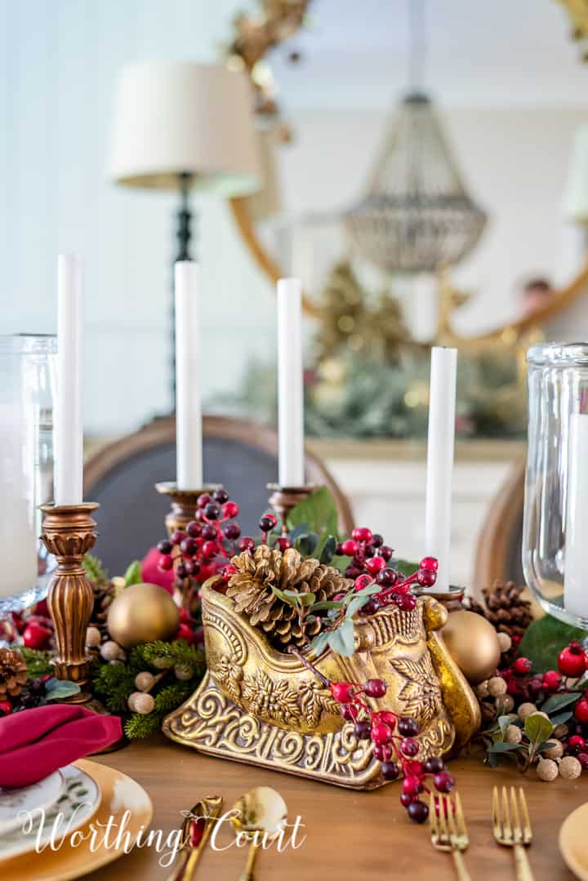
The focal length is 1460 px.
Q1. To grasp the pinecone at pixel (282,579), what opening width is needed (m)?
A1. 0.101 meters

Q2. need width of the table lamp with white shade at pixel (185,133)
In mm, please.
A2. 339 millimeters

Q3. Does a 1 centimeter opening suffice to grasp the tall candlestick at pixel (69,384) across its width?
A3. no

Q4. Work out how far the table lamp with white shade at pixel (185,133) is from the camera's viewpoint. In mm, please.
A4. 3368 millimeters

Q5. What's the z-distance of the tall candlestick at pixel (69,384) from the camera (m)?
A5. 1.348 meters

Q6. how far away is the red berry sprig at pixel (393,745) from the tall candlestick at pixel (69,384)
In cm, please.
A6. 44.5 centimeters

